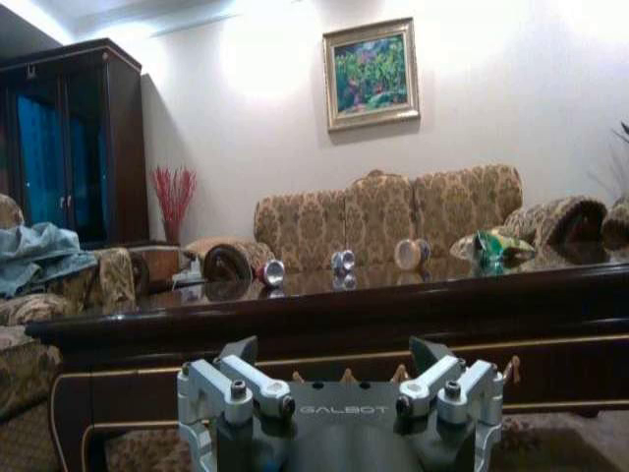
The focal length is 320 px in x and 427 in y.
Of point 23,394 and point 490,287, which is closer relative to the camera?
point 490,287

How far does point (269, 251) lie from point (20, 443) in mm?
1598

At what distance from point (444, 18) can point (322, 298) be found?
2.77 m

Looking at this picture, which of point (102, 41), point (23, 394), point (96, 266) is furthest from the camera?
point (102, 41)

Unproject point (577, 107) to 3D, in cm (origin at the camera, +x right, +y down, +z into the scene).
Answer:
(208.0, -80.8, 253.5)

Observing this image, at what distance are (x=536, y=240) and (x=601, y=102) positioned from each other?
5.106 ft

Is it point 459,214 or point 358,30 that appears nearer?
point 459,214

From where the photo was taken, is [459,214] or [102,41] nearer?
[459,214]

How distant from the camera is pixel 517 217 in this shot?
6.884 ft

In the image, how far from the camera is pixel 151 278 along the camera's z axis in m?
2.17

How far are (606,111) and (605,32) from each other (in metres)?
0.46

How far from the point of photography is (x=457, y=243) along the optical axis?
2.10 metres

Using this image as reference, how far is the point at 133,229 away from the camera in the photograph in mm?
2891

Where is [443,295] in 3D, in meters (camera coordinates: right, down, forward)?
(0.238, 0.076, 0.602)

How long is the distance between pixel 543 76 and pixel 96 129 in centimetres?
376.2

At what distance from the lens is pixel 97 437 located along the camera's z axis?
753mm

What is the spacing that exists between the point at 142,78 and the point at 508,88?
334.3 centimetres

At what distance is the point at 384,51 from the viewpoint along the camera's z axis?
276.1cm

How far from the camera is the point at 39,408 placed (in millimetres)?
1125

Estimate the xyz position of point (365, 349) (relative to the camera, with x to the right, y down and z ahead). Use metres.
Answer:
(0.097, 0.165, 0.654)

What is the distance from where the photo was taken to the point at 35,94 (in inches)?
110.85

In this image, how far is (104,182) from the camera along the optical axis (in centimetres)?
271.3

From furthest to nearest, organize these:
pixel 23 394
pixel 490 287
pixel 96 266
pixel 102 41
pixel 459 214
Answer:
pixel 102 41
pixel 459 214
pixel 96 266
pixel 23 394
pixel 490 287
